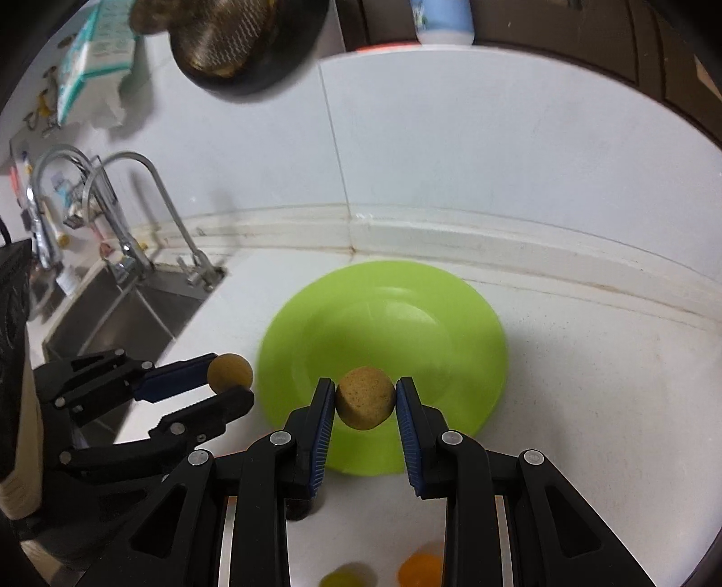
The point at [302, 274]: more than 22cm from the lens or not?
yes

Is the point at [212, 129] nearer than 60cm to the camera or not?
yes

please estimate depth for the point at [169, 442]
Looks like 8.3cm.

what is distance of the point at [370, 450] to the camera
About 17.8cm from the camera.

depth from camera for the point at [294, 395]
21.8cm from the camera.

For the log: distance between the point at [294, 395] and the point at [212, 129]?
It comes to 36.3cm.

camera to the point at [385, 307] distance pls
27.7cm from the camera.

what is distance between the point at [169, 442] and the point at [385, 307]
My estimate is 22.5cm.

